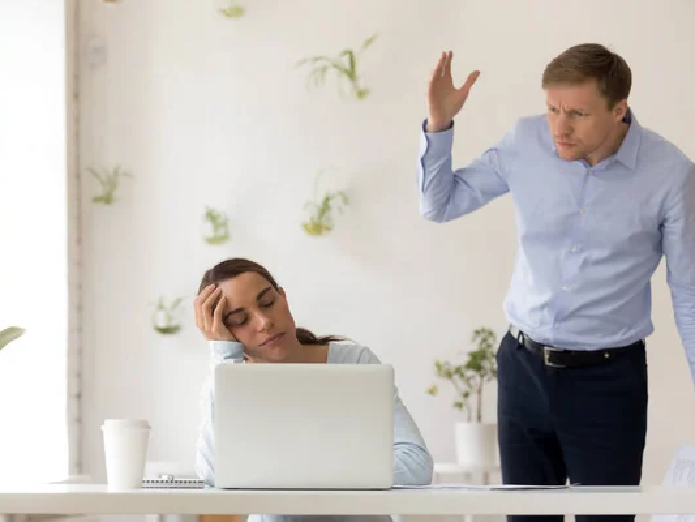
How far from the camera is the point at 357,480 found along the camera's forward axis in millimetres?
2463

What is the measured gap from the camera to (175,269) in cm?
737

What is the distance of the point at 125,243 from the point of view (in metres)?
7.40

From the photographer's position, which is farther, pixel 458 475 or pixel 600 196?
pixel 458 475

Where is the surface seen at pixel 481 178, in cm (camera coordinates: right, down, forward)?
(29, -18, 432)

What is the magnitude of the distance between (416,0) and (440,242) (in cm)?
90

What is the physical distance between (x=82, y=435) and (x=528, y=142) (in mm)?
3487

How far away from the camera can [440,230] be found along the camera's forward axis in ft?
23.9

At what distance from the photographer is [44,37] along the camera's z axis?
284 inches

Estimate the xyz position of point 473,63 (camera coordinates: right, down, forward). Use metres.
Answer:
(0.46, -0.72, 7.31)

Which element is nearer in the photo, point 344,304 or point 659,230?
point 659,230

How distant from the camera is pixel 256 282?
3.76 metres

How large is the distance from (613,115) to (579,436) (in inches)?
25.4

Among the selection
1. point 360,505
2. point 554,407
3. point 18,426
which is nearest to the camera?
point 360,505

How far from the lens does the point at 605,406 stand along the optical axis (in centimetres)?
389

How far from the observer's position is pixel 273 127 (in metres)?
7.40

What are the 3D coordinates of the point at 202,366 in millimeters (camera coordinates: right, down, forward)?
(-533, 386, 7349)

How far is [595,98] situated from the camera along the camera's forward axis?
3.92m

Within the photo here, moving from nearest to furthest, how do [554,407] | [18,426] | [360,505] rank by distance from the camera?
[360,505] → [554,407] → [18,426]

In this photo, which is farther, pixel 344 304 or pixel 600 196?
pixel 344 304

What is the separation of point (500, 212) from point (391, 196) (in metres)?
0.40

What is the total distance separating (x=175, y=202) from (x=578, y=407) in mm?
3694

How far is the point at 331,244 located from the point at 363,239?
0.12 m
